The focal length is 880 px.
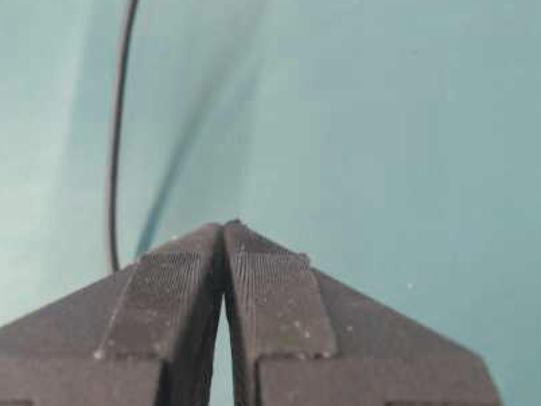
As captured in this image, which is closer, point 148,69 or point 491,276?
point 491,276

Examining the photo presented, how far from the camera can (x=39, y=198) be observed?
315mm

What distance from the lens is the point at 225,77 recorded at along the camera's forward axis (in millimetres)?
322

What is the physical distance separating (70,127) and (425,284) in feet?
0.499

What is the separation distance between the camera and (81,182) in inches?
12.36

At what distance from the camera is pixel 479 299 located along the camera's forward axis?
0.816ft

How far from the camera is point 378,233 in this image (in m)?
0.269

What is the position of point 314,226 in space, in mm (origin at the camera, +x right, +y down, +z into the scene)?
(14, 7, 276)

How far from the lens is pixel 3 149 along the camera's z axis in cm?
33.4

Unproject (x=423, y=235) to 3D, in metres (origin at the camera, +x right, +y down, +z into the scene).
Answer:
(0.046, 0.010, 0.264)

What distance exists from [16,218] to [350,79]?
0.422 ft

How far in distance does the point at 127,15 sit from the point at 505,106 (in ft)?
0.509

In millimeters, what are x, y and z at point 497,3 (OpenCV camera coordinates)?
(76, -67, 301)

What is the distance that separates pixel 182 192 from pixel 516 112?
111 millimetres

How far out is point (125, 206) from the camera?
30.2 cm

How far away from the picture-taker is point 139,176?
1.009 ft

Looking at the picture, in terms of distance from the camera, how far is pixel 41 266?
0.298 metres

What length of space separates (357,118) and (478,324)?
0.276ft
